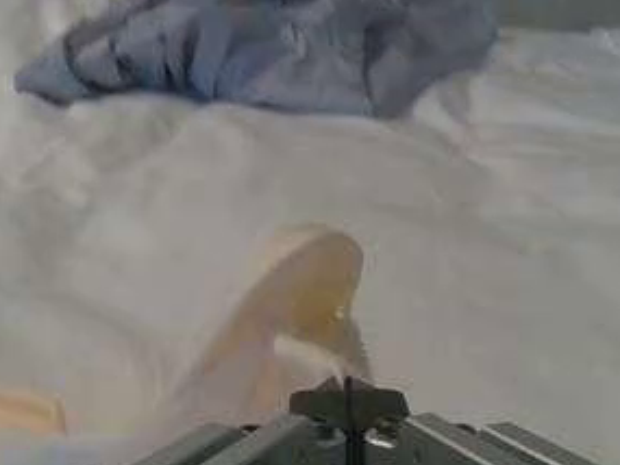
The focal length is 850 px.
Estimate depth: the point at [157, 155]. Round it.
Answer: 0.71 metres
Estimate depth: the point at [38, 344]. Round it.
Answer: 0.45 metres
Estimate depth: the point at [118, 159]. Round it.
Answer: 0.69 metres
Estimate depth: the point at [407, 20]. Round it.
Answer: 1.16 metres
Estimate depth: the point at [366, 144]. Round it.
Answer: 0.76 metres
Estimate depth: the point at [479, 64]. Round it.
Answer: 1.13 metres
